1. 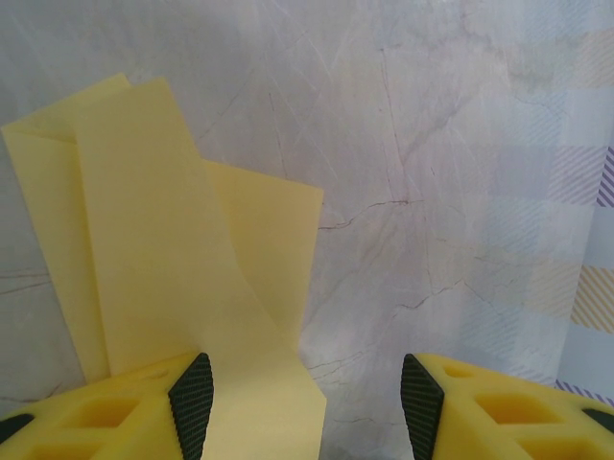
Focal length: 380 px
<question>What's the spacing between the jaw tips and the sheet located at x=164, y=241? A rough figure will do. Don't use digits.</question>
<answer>Two inches.</answer>
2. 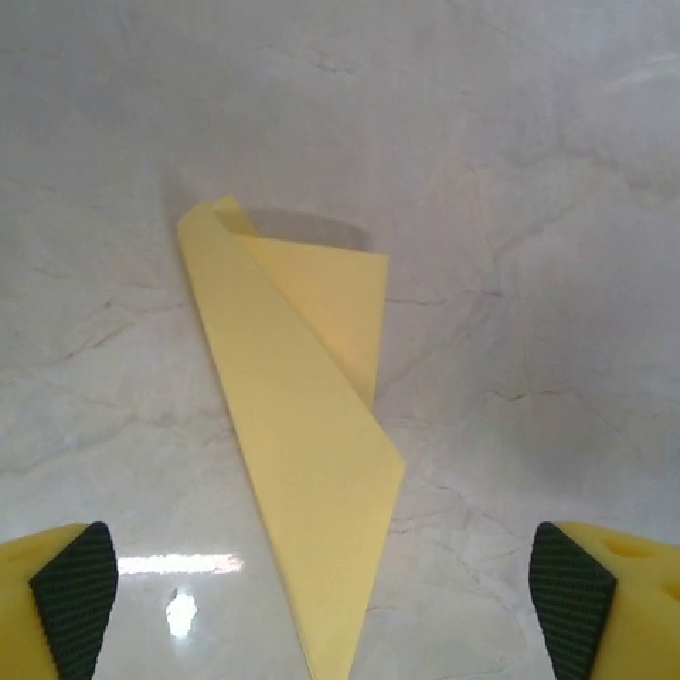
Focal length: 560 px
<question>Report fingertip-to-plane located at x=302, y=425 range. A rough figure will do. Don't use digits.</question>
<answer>Four inches.</answer>
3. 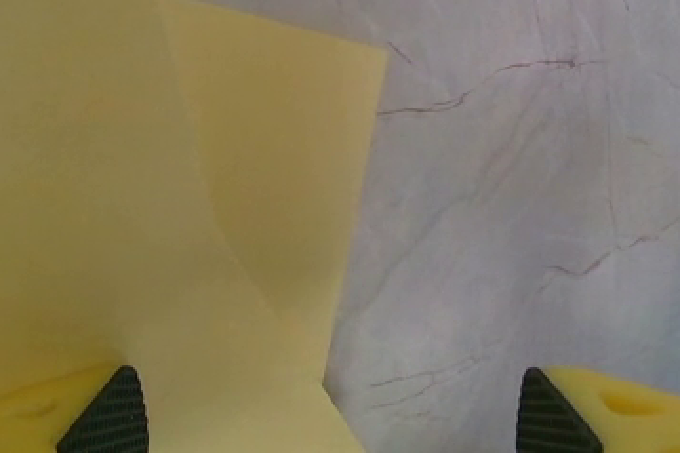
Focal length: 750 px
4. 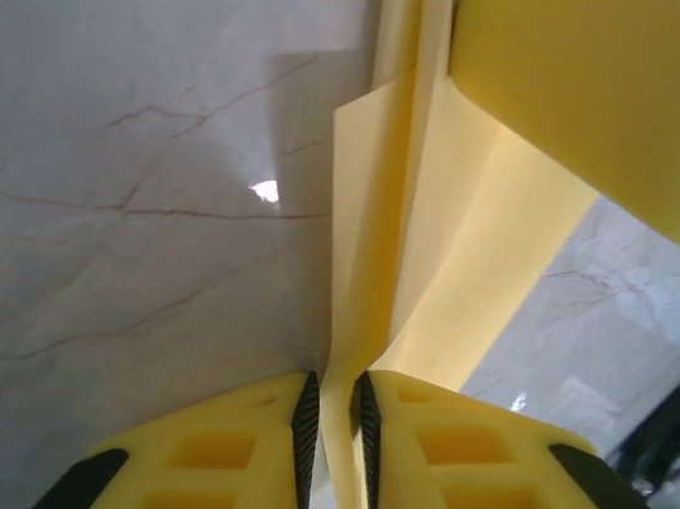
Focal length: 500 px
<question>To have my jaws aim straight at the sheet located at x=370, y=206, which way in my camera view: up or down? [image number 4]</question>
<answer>Up.</answer>
